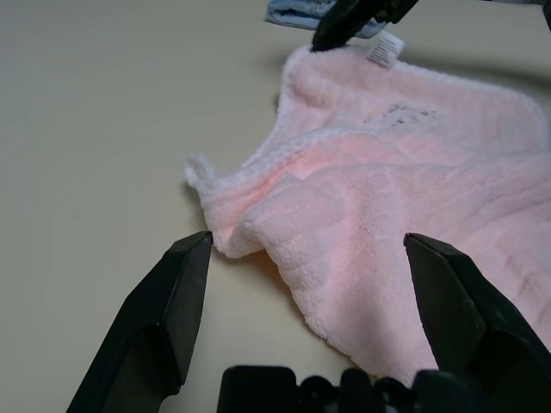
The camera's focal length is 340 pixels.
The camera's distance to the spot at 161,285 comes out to 8.4 centimeters.
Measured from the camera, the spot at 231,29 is 49.6 centimeters away.
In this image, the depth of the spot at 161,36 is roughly 46.7 centimeters.
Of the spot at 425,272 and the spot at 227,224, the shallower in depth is the spot at 425,272.
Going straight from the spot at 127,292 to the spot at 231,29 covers 44.3 centimeters.
